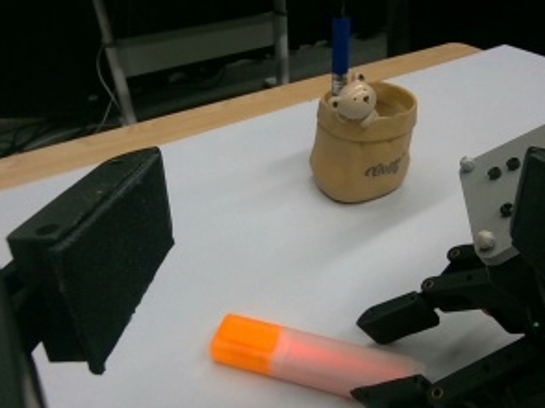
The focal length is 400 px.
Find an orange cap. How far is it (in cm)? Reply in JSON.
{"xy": [243, 344], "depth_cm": 21.6}
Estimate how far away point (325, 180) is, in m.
0.332
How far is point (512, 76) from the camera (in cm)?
56.4
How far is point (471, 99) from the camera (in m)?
0.505
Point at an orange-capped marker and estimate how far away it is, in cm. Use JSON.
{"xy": [301, 357], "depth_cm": 21.2}
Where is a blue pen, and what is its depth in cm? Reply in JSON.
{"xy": [342, 23], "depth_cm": 26.5}
